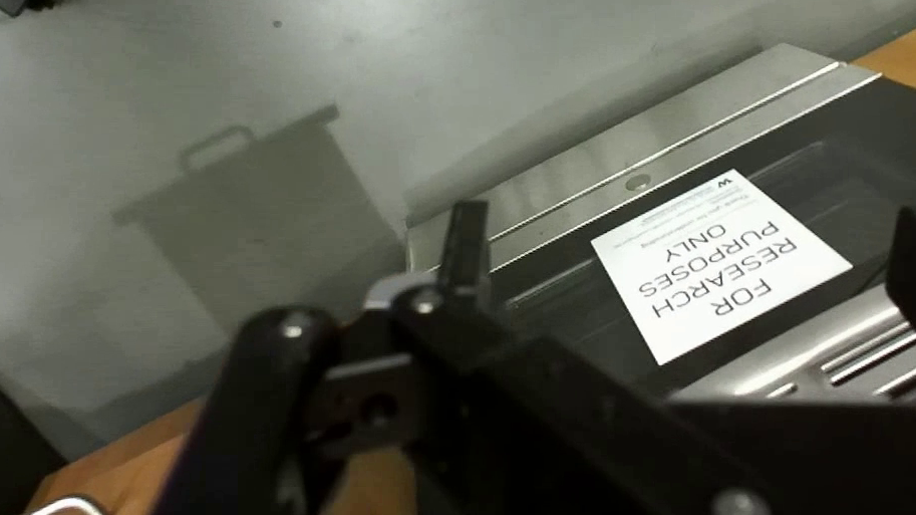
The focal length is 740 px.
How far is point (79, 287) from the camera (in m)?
1.260
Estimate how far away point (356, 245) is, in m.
1.339
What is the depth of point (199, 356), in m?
1.345
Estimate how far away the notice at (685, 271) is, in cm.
84.6
